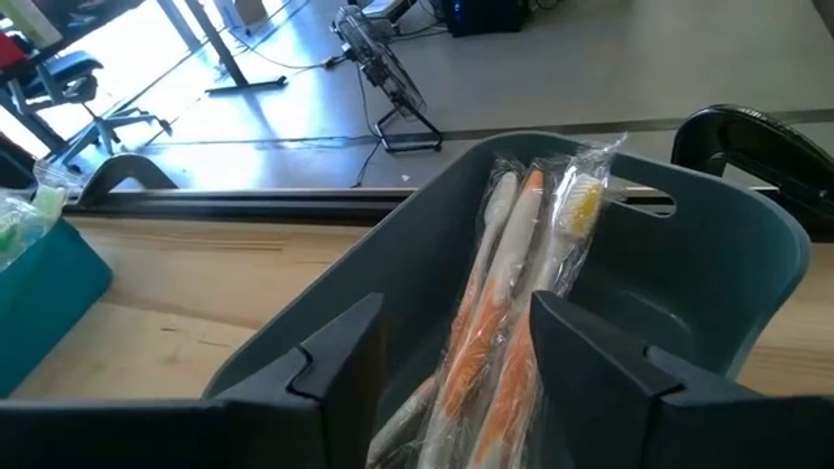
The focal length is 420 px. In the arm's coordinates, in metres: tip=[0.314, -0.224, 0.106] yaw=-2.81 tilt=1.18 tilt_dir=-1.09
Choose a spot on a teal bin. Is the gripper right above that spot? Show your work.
Teal bin: pixel (56, 279)
Spot straight below the gripper: (525, 428)
Offset right in the picture: about -0.328 m
Offset up in the picture: about 0.138 m
Picture right, in the arm's axes = (cos(yaw), sin(yaw)) = (cos(-2.81), sin(-2.81)) = (-0.946, -0.326)
Picture up, in the arm's axes = (-sin(yaw), cos(yaw)) = (0.326, -0.946)
Move = offset right * picture right + offset up * picture up = -0.328 * (-0.946, -0.326) + 0.138 * (0.326, -0.946) = (0.355, -0.024) m
New position = tip + move = (0.314, -0.224) + (0.355, -0.024) = (0.669, -0.248) m
Distance to move = sqrt(0.355^2 + (-0.024)^2) = 0.356 m
Lined up (within 0.02 m)? 0.356 >= 0.02, so no
